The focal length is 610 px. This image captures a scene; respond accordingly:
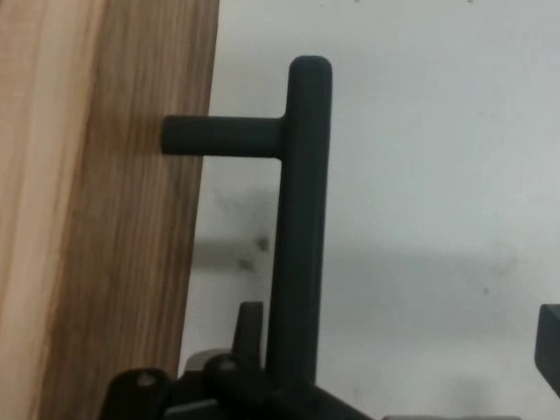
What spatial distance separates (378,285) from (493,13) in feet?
0.448

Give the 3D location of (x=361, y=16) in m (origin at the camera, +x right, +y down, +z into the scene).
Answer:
(0.038, -0.091, 0.289)

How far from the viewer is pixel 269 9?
0.297 metres

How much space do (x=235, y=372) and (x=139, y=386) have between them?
1.9 centimetres

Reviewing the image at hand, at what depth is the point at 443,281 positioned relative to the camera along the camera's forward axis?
0.251m

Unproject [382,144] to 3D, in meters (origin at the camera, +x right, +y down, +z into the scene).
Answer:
(0.046, -0.029, 0.270)

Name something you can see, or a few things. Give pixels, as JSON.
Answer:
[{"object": "black handle", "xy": [301, 220]}]

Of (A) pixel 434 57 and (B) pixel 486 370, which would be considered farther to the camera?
(A) pixel 434 57

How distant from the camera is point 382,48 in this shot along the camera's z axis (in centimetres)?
28.3

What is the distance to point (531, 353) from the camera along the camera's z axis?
0.785 feet

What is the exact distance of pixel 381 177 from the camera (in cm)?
26.6

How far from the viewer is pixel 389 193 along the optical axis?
26.4 centimetres

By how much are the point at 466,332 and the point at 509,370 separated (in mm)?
21

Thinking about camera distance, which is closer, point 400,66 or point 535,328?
point 535,328

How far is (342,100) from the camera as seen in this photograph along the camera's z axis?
27.9 cm

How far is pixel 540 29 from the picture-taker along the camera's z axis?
0.275 meters

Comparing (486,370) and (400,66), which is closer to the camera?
(486,370)
